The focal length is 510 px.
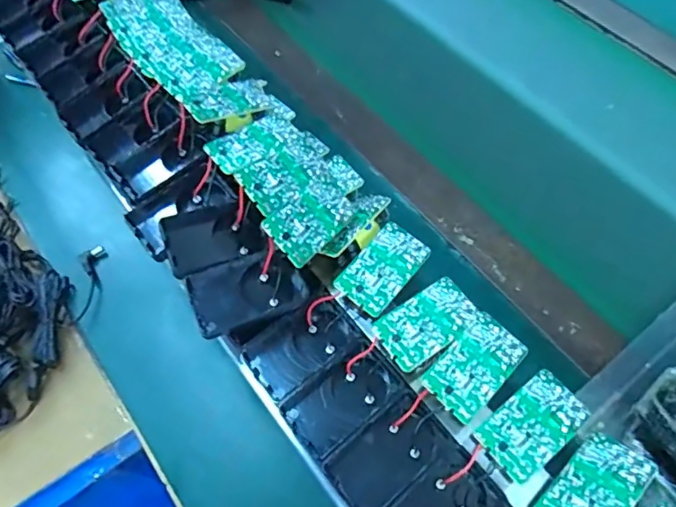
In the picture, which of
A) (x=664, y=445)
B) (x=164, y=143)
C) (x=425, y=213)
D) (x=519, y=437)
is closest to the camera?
(x=519, y=437)

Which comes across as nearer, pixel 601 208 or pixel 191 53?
pixel 191 53

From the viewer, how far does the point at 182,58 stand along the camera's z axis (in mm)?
412

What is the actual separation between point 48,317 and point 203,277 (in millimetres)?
170

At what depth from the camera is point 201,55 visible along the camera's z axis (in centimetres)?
41.3

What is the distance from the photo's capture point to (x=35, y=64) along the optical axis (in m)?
0.445

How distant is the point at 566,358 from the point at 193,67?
37.2 cm

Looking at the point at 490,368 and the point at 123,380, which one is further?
the point at 123,380

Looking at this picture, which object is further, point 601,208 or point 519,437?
point 601,208

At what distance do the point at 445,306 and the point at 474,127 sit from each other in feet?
1.055

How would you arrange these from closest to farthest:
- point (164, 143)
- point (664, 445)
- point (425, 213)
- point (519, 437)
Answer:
point (519, 437)
point (664, 445)
point (164, 143)
point (425, 213)

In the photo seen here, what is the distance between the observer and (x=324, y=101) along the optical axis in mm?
534

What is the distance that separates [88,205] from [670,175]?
56.3 centimetres

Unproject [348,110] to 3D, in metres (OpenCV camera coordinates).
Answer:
(0.011, -0.150, 0.538)

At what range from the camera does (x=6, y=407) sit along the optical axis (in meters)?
0.405

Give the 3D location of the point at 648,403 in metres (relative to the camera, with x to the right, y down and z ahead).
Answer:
(0.209, 0.101, 0.338)

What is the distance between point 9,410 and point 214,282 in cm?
21.3

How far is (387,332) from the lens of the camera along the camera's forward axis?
32.0 centimetres

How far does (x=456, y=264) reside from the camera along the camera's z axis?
44.7 cm

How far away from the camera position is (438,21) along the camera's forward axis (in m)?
0.631

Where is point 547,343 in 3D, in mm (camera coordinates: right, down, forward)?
(168, 72, 406)

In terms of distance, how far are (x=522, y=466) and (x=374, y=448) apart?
8.9cm

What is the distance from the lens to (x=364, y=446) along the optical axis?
321mm
